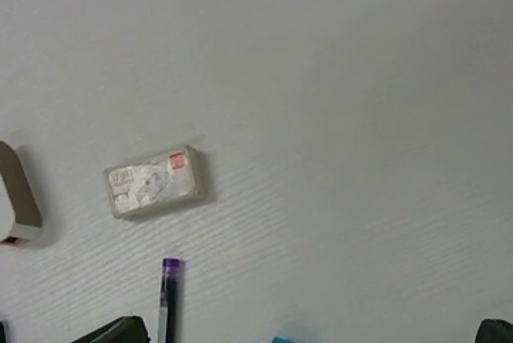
Which side of the image is free of the white eraser, left or right? Answer: Right
If you faced the camera, which of your ears, right or left, would be nearer to the white eraser? Answer: Right
